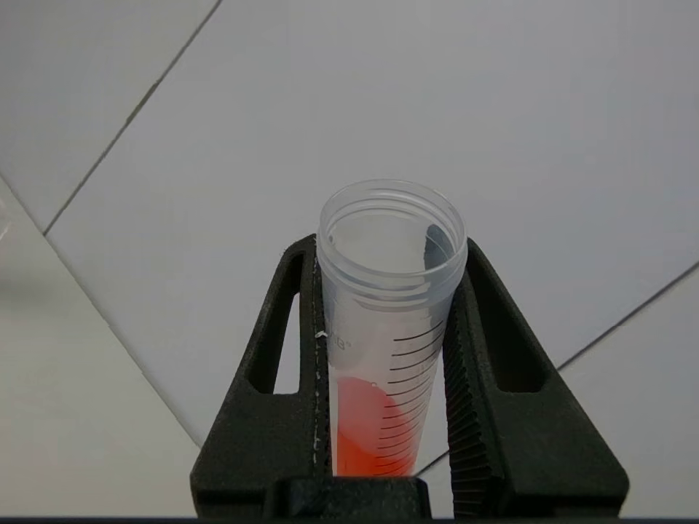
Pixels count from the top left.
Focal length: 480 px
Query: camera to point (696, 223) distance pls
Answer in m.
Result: 0.309 m
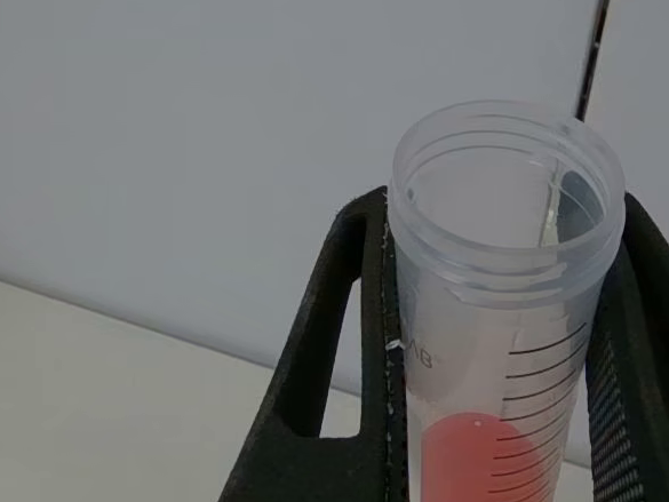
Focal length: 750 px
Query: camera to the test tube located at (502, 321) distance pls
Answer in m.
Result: 0.099 m
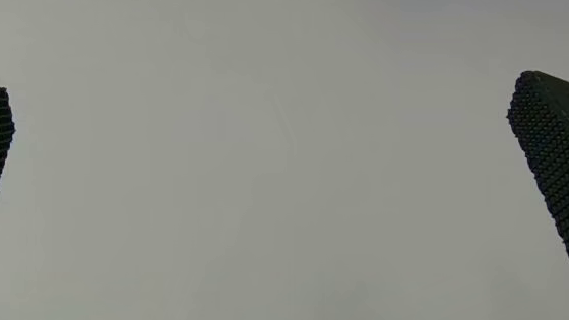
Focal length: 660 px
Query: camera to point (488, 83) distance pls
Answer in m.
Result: 0.392 m
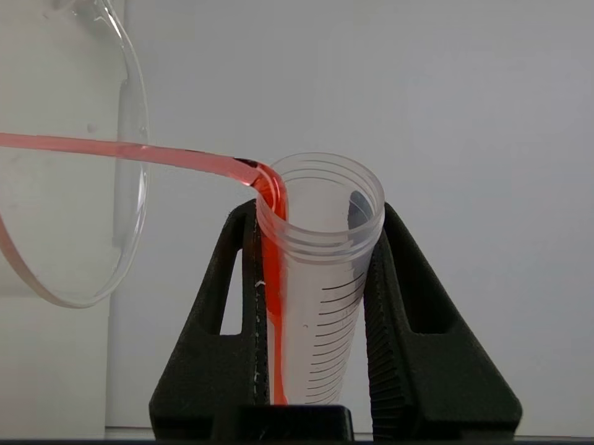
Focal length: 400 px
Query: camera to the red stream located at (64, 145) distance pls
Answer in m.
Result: 0.268 m
